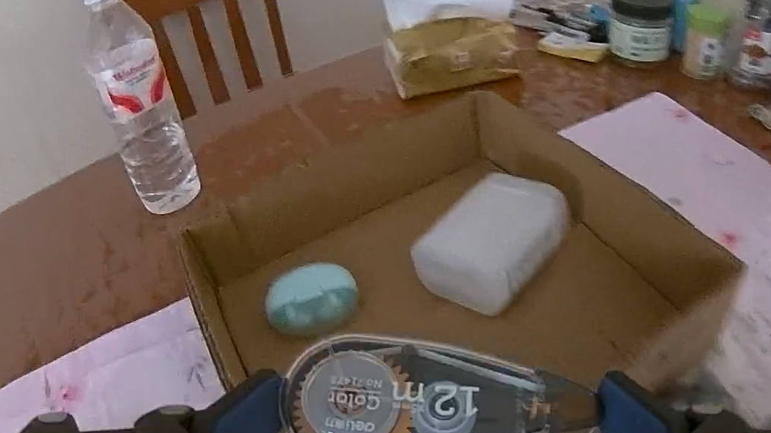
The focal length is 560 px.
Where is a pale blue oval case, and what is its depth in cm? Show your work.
Pixel: (312, 299)
Edge pixels: (265, 312), (358, 288)
Span in pixels = sqrt((358 - 265)**2 + (312 - 288)**2) = 96 px
Actual span ~ 5.9 cm
Depth = focal length * actual span / span in pixels = 560 * 5.9 / 96 = 34.4 cm
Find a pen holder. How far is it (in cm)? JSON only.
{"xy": [763, 19], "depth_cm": 47.3}
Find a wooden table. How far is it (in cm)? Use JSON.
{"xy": [58, 253], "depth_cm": 44.3}
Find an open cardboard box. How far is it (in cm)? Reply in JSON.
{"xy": [660, 222], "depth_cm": 30.5}
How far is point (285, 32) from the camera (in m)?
1.214
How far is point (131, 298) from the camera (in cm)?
39.3
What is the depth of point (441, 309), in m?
0.343
